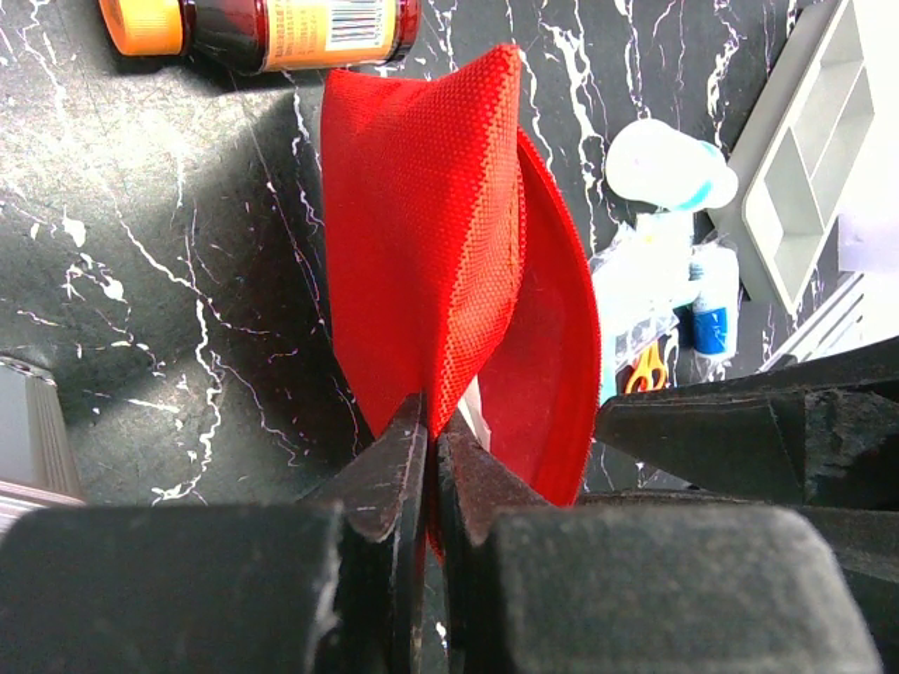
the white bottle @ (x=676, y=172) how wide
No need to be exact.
0.04 metres
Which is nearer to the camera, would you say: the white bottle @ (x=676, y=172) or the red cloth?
The red cloth
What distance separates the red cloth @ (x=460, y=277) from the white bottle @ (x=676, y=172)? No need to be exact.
0.26 metres
